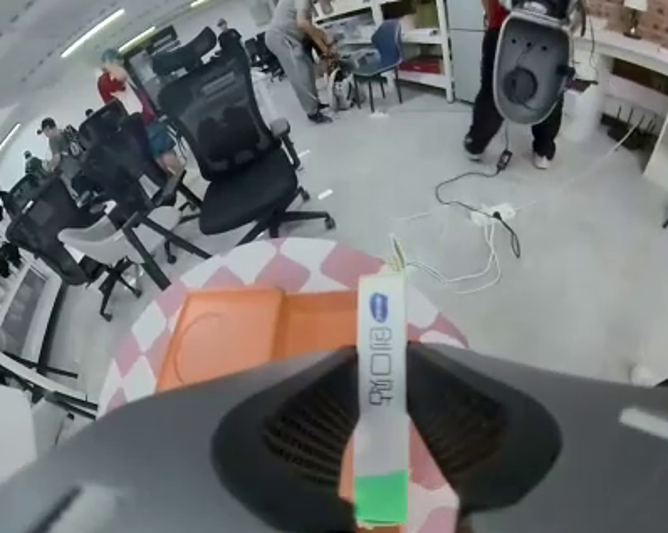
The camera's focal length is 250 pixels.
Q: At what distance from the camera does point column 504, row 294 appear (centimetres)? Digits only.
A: 90
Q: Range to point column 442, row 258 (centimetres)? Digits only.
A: 108
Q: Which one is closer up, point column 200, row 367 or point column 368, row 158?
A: point column 200, row 367
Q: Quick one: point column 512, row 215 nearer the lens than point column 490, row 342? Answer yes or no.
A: No
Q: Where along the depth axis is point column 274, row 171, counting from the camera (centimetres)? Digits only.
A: 113
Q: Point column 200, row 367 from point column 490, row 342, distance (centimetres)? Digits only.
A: 93
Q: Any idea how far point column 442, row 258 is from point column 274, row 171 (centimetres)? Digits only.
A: 88
